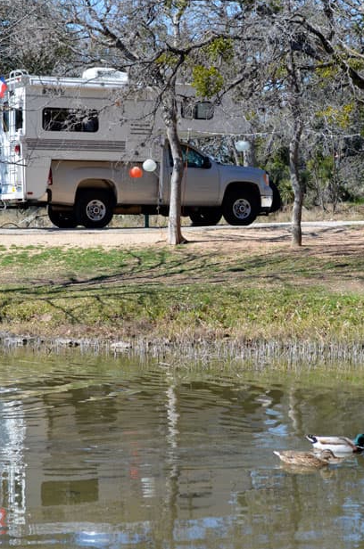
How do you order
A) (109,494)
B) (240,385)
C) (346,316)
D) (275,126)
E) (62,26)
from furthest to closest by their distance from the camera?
(275,126), (62,26), (346,316), (240,385), (109,494)

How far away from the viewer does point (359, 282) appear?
1748 centimetres

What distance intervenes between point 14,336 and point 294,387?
571cm

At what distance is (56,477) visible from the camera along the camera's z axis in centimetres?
749

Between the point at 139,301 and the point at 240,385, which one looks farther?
the point at 139,301

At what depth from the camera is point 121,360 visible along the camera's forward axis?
13699 millimetres

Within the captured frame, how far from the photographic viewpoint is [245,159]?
33396 mm

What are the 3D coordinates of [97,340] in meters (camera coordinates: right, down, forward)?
(-1.31, 1.03, 15.02)

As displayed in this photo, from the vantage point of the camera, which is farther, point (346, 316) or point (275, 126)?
point (275, 126)

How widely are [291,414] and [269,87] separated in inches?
403

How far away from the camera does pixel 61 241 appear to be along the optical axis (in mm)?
21386

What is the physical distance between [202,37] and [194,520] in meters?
11.1

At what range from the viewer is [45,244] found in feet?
69.8

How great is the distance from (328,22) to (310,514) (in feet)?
36.9

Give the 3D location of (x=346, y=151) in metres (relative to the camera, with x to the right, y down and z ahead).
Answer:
(5.96, -4.48, 34.94)

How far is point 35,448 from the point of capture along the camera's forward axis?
8.37m

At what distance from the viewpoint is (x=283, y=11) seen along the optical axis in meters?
15.8

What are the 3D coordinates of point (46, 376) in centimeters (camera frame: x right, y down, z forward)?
(-170, 129, 1221)

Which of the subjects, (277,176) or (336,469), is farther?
(277,176)

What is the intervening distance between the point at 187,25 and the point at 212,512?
38.4 feet

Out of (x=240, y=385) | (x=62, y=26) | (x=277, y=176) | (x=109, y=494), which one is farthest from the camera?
(x=277, y=176)

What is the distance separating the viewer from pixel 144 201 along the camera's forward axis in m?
23.8

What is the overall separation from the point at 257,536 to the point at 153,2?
11.5 metres
